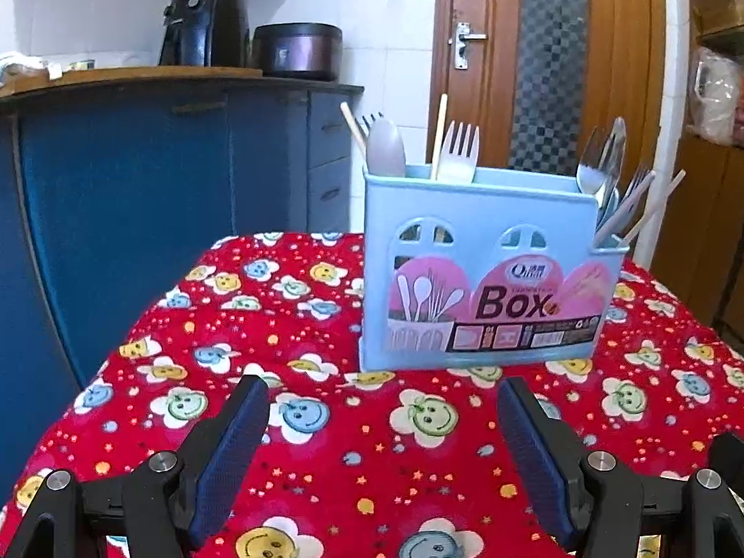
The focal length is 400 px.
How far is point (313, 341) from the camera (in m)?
0.30
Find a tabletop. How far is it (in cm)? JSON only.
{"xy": [368, 479], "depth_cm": 18.6}
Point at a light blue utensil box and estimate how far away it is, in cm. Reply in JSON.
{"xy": [484, 280], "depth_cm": 23.5}
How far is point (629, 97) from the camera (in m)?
1.12
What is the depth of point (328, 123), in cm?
120.1
